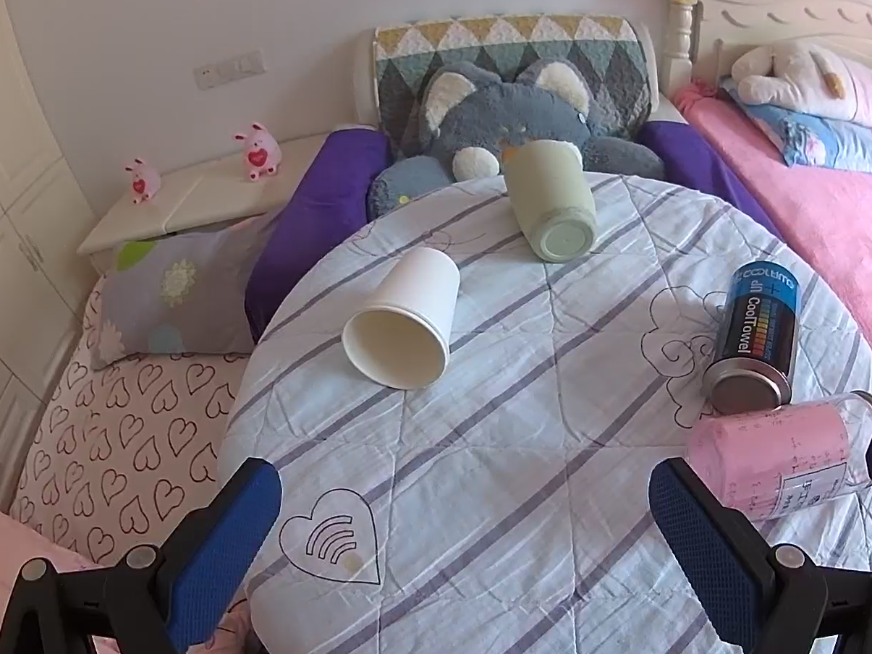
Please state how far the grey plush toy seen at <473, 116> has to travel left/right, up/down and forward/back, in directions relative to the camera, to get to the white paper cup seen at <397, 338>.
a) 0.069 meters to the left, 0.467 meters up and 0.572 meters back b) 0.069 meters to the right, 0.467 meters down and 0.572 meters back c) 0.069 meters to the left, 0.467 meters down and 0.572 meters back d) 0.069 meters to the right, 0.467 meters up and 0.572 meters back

c

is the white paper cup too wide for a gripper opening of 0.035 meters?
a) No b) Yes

b

